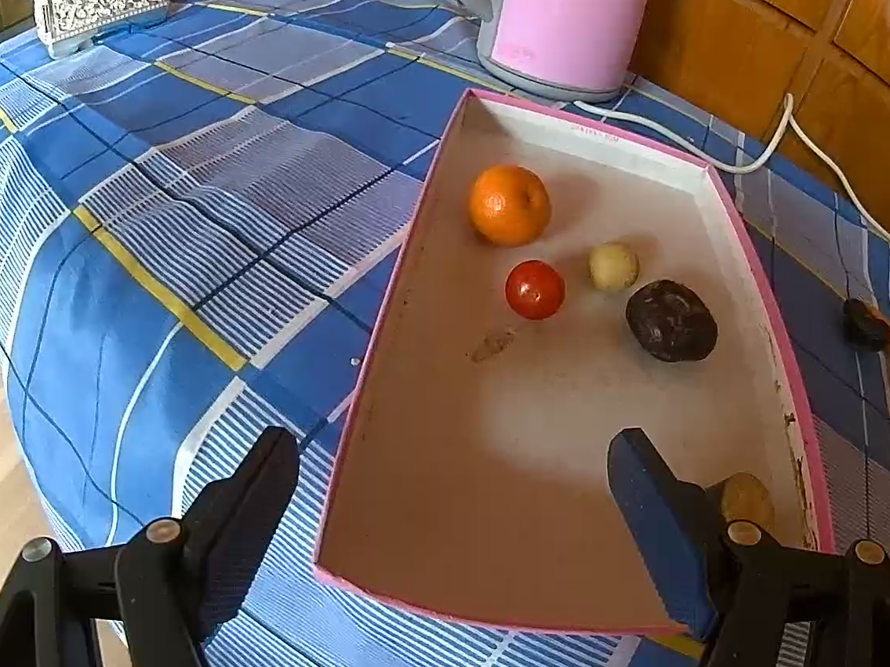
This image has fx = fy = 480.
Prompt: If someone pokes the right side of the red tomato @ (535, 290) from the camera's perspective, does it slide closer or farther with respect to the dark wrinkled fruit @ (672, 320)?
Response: farther

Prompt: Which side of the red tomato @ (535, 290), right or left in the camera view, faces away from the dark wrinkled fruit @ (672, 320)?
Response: left

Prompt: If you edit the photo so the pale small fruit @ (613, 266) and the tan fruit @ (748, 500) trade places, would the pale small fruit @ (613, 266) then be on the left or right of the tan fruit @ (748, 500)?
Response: right

